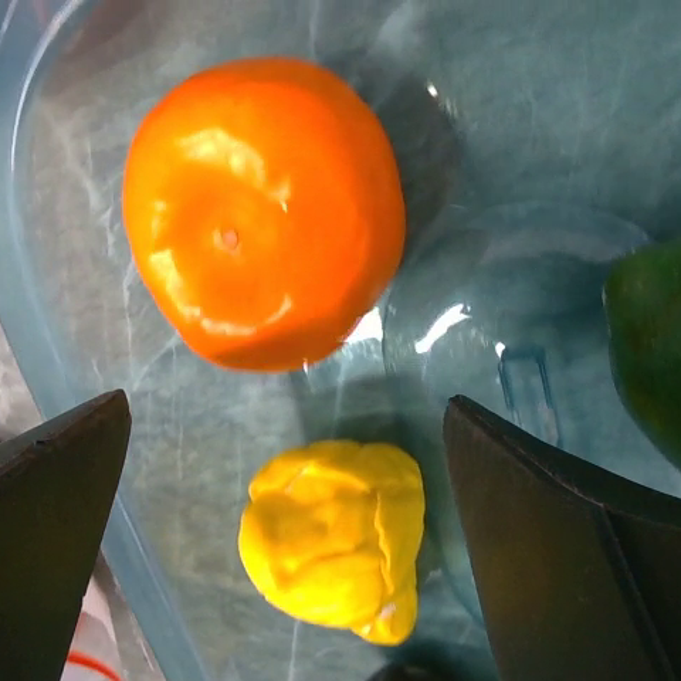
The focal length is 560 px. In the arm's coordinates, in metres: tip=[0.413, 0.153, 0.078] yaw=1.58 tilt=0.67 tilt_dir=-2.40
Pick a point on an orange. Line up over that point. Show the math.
Orange: pixel (264, 205)
Going straight down, the gripper lands at: (369, 330)
Offset right in the image ≈ -0.003 m
Offset up in the image ≈ 0.053 m
Image right, in the arm's axes = (cos(yaw), sin(yaw)) = (cos(1.58), sin(1.58)) = (-0.009, 1.000)
Image up, in the arm's axes = (-sin(yaw), cos(yaw)) = (-1.000, -0.009)
Move = offset right · image right + offset up · image up = -0.003 · (-0.009, 1.000) + 0.053 · (-1.000, -0.009) = (-0.053, -0.003) m
New position = tip + move = (0.413, 0.153) + (-0.053, -0.003) = (0.360, 0.150) m
Length of the move = √((-0.053)² + (-0.003)²) = 0.053 m
Lined up before the move (within 0.02 m)? 0.053 ≥ 0.02, so no
